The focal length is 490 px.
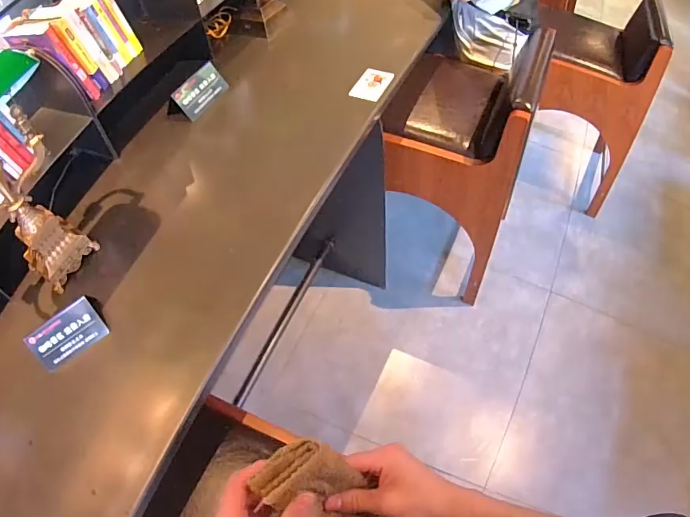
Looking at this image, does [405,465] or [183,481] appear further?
[183,481]

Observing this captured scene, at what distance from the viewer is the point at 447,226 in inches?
73.91

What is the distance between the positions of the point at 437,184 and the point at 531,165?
99.6cm

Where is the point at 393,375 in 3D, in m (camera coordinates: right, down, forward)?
(0.165, 0.400, 1.643)

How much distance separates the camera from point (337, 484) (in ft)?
1.33

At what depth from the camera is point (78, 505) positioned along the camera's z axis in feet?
2.13

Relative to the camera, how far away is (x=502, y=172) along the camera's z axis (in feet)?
3.82

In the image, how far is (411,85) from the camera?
1.36 m

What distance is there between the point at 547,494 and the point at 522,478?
4.08 inches

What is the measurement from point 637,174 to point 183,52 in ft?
7.14

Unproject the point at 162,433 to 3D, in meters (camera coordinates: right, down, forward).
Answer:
(-0.297, 0.277, 0.718)

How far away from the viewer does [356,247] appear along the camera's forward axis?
1678mm

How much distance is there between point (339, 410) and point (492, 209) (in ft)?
2.68

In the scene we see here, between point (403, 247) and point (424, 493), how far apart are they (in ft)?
4.80

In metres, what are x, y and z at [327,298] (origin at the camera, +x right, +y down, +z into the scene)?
(-0.064, 0.145, 1.797)

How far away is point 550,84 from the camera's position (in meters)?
1.59

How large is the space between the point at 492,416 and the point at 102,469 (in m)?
1.25

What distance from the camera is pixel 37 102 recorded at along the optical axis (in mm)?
999

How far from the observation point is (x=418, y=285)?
1.83 meters
